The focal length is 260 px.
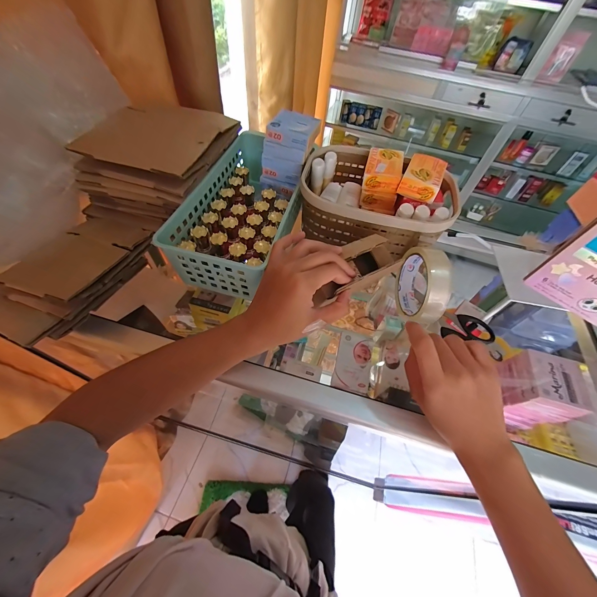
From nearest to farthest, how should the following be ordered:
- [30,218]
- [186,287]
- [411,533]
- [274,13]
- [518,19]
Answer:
[30,218] < [186,287] < [274,13] < [411,533] < [518,19]

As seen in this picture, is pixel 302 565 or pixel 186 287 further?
pixel 186 287

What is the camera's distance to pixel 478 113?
4.139 ft

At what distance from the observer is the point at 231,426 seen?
3.867 feet

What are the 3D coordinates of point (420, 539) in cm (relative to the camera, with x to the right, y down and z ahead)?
(48.8, 96.3, 103.8)

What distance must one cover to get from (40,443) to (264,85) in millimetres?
1006

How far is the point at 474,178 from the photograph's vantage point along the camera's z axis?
1432mm

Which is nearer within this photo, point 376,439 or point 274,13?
point 274,13

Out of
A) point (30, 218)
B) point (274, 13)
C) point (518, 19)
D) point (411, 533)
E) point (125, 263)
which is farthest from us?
point (518, 19)

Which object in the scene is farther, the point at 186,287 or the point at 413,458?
the point at 413,458

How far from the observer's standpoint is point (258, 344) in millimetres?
267

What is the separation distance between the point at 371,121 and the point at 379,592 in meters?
2.124

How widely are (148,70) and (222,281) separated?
433 millimetres

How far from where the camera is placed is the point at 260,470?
1.140 metres

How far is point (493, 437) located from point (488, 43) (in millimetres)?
1809

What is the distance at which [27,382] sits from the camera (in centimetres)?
50.1

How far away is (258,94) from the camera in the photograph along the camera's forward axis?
33.22 inches

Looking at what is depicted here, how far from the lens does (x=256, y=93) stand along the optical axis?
0.841 m

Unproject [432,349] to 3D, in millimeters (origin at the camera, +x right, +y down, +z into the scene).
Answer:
(125, 48, 242)

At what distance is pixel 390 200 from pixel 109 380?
0.422 meters

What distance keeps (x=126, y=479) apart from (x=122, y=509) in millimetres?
80

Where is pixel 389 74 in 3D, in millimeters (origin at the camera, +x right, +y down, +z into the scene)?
(475, -1173, 1365)

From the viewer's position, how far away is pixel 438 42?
123.7 cm
